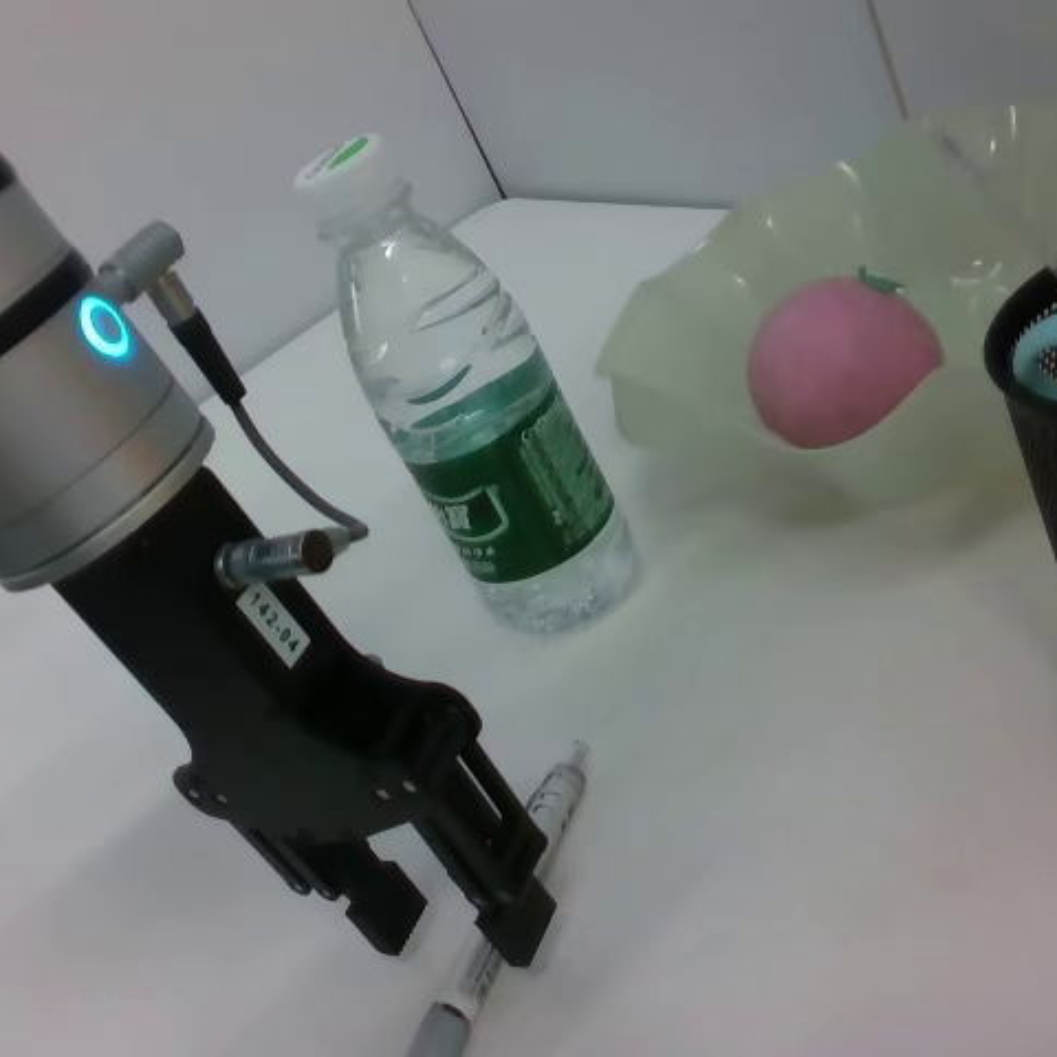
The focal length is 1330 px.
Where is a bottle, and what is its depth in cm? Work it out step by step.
Pixel: (489, 441)
Edge pixels: (340, 146), (579, 625)
Apparent size = √((579 − 340)² + (625 − 146)²) = 535 px
Real size ≈ 18.2 cm
Distance from the camera = focal length × real size / apparent size = 1330 × 18.2 / 535 = 45.2 cm
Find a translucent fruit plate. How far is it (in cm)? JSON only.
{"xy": [688, 331], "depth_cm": 53.4}
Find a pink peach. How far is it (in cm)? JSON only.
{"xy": [842, 353], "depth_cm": 44.3}
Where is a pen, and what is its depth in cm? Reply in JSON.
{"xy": [558, 793], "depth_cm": 40.3}
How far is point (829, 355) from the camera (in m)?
0.45
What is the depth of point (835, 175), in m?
0.55
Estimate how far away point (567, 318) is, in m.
0.72
